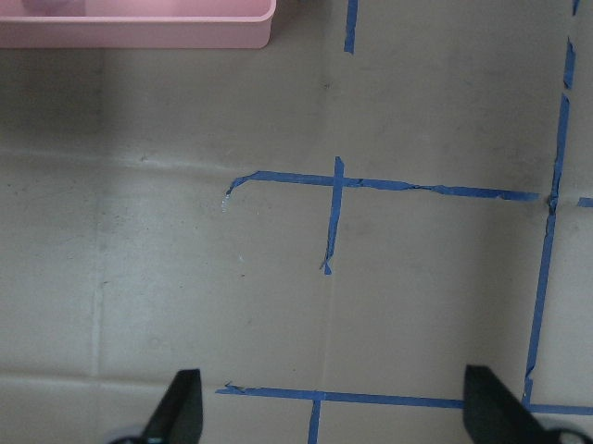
Measure the spot at pixel (x=350, y=80) to the spot at pixel (x=387, y=202), straight line. Use cm. Just the number. 13.5
Has the spot at pixel (x=350, y=80) got more than 68 centimetres of space between it and the camera? No.
Camera distance of the spot at pixel (x=74, y=425)? Use cm. Just the number. 48.1
For this image, determine the depth of the spot at pixel (x=257, y=339). Use cm. Just the number. 47.8
How far away does the spot at pixel (x=519, y=375) sit from the point where this was shot? Use cm. Just the number. 49.1
Checking: how far is the spot at pixel (x=65, y=363) from my camera right now? Use cm. Just the number. 47.4
Tell me if the spot at pixel (x=286, y=18) is nearer to the camera than 96 centimetres. Yes.
Give the depth of the spot at pixel (x=387, y=202) relative to the camera. Use cm. Just the number. 46.8
